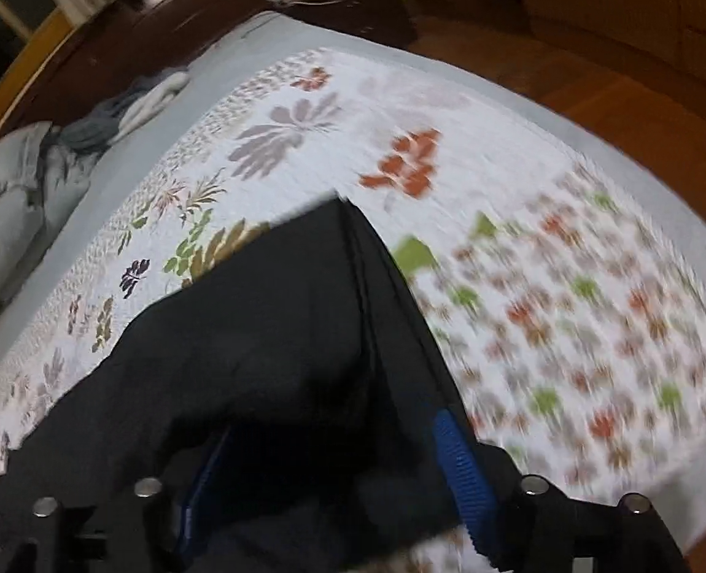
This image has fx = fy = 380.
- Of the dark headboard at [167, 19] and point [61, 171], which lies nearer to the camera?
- point [61, 171]
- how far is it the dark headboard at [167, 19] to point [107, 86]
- 43.4 centimetres
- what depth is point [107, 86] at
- 135.4 centimetres
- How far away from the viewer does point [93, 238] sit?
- 73.6 centimetres
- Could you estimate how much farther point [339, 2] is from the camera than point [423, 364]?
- 113.3 centimetres
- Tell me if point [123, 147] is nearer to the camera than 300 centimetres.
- yes
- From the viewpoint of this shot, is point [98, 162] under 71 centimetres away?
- no
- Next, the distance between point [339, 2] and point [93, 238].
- 139.2 centimetres
